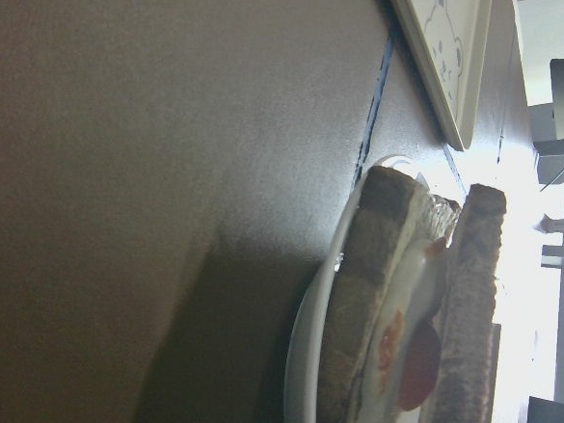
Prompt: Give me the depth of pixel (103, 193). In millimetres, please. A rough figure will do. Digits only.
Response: 117

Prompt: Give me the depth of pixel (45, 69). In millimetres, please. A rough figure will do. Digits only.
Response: 103

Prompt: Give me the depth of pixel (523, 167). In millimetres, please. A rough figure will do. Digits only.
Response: 862

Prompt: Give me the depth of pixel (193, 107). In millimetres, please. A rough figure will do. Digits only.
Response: 143

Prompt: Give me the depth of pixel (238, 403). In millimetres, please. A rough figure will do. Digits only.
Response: 165

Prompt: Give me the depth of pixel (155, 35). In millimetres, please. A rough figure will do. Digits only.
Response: 130

